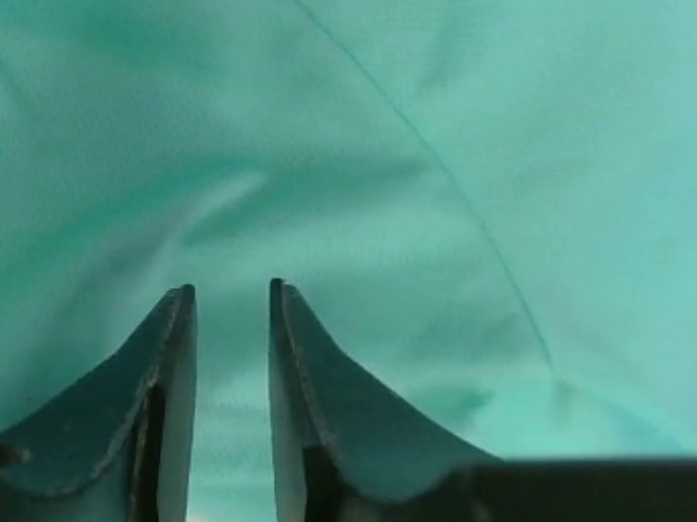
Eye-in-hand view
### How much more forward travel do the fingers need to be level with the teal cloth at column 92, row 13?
about 2.0 inches

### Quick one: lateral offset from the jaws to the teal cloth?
1.1 inches to the left

